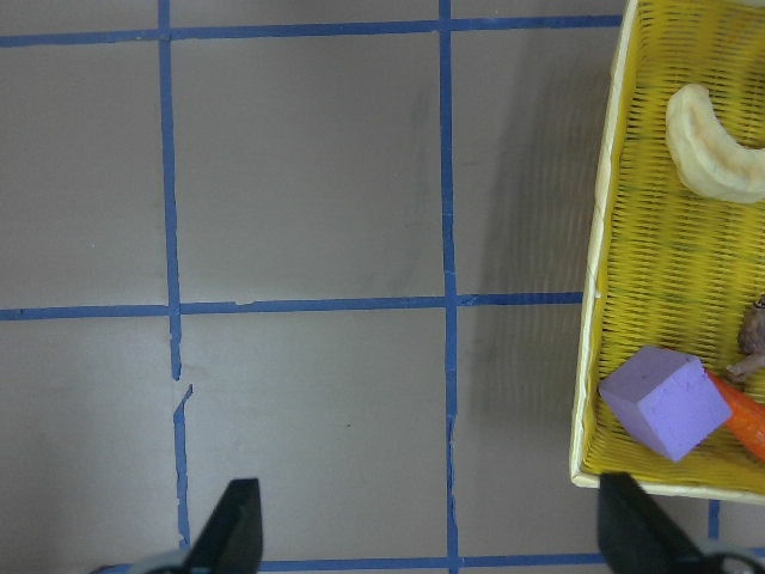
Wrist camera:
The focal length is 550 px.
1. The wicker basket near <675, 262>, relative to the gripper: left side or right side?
right
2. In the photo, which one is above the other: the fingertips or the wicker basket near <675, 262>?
the wicker basket near <675, 262>
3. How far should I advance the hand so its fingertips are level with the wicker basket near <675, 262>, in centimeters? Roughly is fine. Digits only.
33
